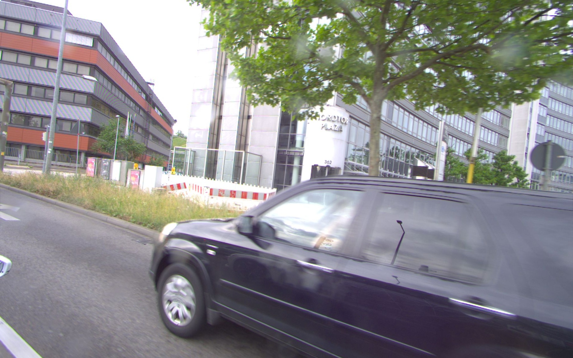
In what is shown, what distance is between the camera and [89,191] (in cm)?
1019

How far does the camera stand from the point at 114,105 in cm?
5018

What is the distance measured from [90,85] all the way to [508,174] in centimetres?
5879

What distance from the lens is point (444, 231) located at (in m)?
1.95

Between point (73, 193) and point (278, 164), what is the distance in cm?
1529

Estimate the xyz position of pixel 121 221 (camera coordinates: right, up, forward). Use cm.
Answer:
(-420, -84, 746)

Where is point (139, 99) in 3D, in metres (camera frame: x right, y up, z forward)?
(-32.31, 18.42, 64.19)

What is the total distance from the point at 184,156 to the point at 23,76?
3313cm

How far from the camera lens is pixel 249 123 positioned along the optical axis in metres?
25.2

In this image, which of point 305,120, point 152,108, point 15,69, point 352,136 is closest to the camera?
point 305,120

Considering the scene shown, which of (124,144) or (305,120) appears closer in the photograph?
(305,120)

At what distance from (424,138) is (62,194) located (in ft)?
120

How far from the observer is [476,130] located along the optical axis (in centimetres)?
677

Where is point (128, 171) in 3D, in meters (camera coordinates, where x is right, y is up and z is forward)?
(-7.19, 0.65, 13.26)

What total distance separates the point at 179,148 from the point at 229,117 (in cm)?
471

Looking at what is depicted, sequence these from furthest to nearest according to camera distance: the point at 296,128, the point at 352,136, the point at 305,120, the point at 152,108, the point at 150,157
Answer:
the point at 152,108
the point at 150,157
the point at 296,128
the point at 352,136
the point at 305,120

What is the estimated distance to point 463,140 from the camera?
44.2m

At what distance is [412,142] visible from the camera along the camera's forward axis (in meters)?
33.8

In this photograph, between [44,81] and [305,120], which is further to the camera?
[44,81]

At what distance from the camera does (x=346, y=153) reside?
2409 centimetres

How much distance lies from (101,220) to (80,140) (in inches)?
1661

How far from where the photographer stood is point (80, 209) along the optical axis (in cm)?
853

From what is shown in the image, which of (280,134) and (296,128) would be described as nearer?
(280,134)
